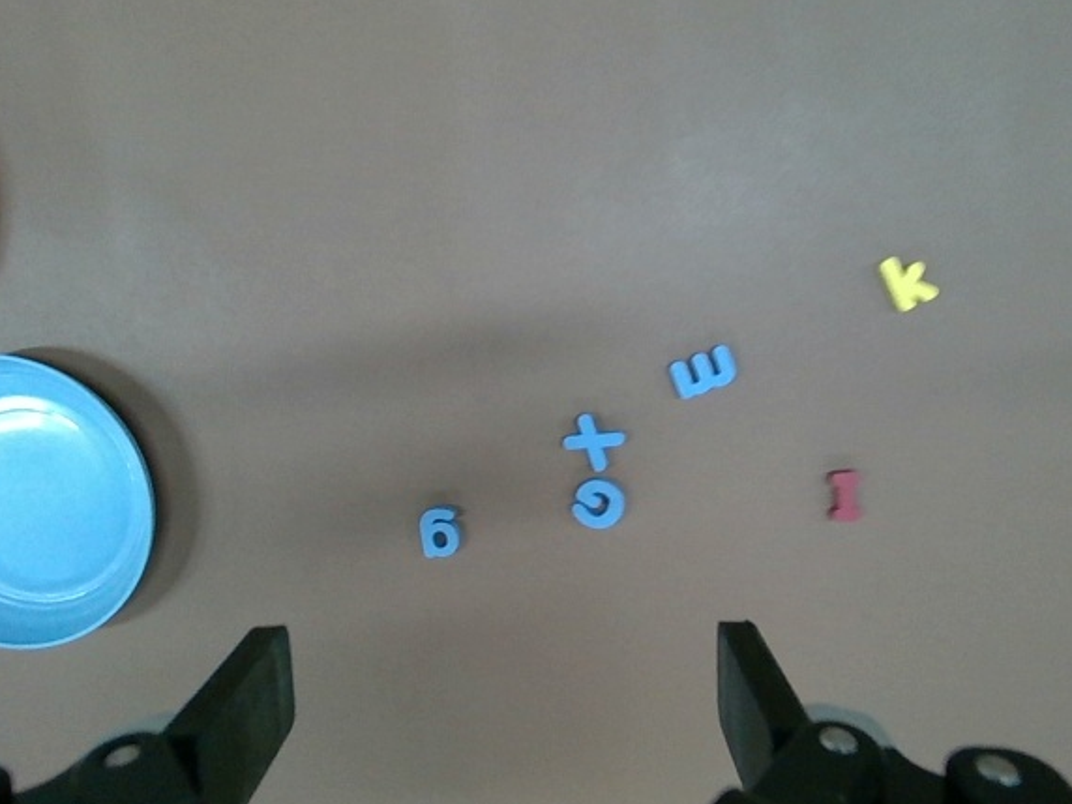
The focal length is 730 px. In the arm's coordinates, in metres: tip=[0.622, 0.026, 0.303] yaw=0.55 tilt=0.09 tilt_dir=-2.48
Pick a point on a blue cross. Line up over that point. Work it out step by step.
Blue cross: at (589, 441)
Spot straight below the gripper: (572, 406)
Error right in the picture: about 0.011 m
Error up in the picture: about -0.021 m
Picture right, in the arm's axes = (cos(yaw), sin(yaw)) = (cos(0.55), sin(0.55)) = (0.853, 0.523)
Picture up, in the arm's axes = (-sin(yaw), cos(yaw)) = (-0.523, 0.853)
Move = error right * picture right + error up * picture up = 0.011 * (0.853, 0.523) + (-0.021) * (-0.523, 0.853) = (0.020, -0.012) m
New position = tip + move = (0.622, 0.026) + (0.020, -0.012) = (0.642, 0.014) m
Length of the move = sqrt(0.020^2 + (-0.012)^2) = 0.023 m
Lined up before moving (within 0.02 m)? 0.023 >= 0.02, so no
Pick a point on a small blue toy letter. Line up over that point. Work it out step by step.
Small blue toy letter: at (696, 377)
Spot straight below the gripper: (572, 406)
Error right in the picture: about 0.076 m
Error up in the picture: about 0.018 m
Picture right, in the arm's axes = (cos(yaw), sin(yaw)) = (cos(0.55), sin(0.55)) = (0.853, 0.523)
Picture up, in the arm's axes = (-sin(yaw), cos(yaw)) = (-0.523, 0.853)
Move = error right * picture right + error up * picture up = 0.076 * (0.853, 0.523) + 0.018 * (-0.523, 0.853) = (0.055, 0.055) m
New position = tip + move = (0.622, 0.026) + (0.055, 0.055) = (0.677, 0.081) m
Length of the move = sqrt(0.055^2 + 0.055^2) = 0.078 m
Lined up before moving (within 0.02 m)? 0.078 >= 0.02, so no
